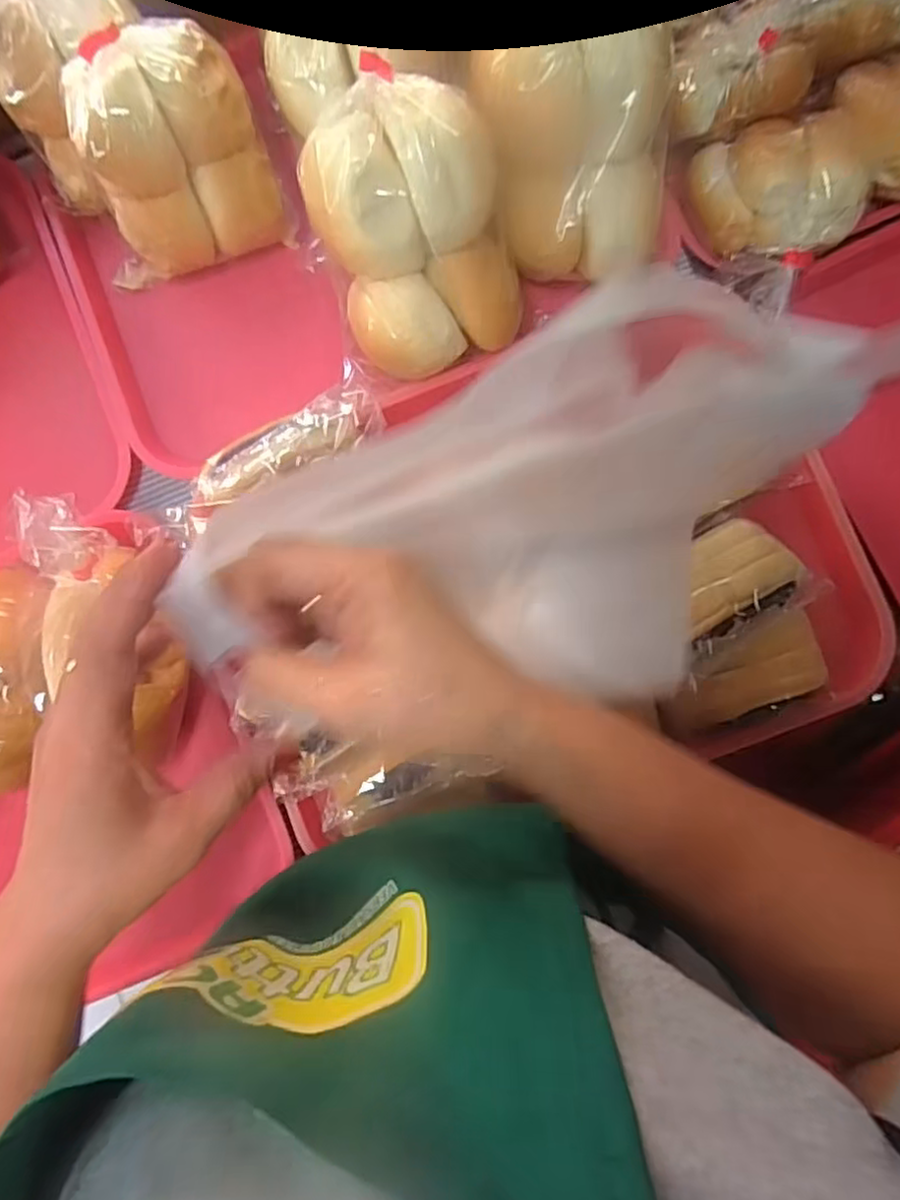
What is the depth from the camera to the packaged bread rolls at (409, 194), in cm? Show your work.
Edge pixels: (359, 49), (462, 358)
Actual size across the line of sight ≈ 19.4 cm
Size in pixels = sqrt((462 - 359)^2 + (358 - 49)^2) = 326 px
Focal length ≈ 670 px
Depth = focal length * actual size / size in pixels = 670 * 19.4 / 326 = 39.9 cm
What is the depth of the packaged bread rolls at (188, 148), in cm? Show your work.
Edge pixels: (125, 25), (214, 266)
Actual size across the line of sight ≈ 16.8 cm
Size in pixels = sqrt((214 - 125)^2 + (266 - 25)^2) = 257 px
Depth = focal length * actual size / size in pixels = 670 * 16.8 / 257 = 43.8 cm
